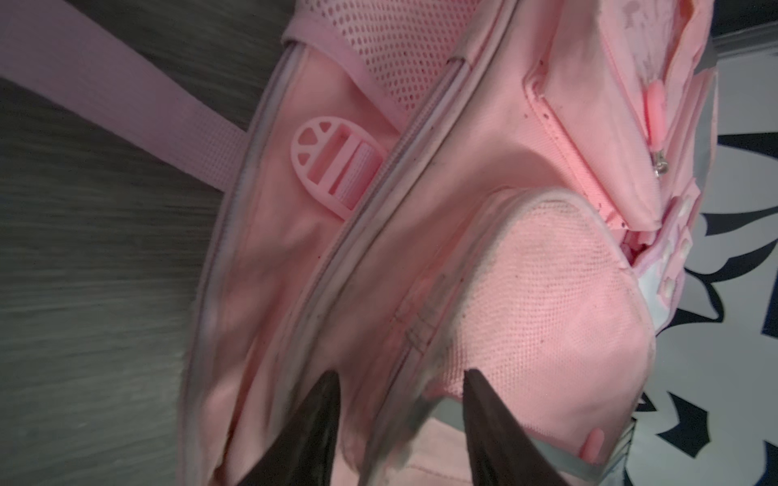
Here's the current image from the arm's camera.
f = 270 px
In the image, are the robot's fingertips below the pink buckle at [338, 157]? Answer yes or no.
Yes.
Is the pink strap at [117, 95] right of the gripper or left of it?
Left.
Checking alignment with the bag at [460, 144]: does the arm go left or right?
Right.
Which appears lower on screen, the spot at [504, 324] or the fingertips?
The fingertips.
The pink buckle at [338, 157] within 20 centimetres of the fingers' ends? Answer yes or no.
Yes.
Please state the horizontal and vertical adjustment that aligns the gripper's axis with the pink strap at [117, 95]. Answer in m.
Left 0.095 metres, up 0.085 metres.
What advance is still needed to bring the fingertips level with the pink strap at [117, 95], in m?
0.043 metres.
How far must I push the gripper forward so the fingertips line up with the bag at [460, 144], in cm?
3.7 centimetres.
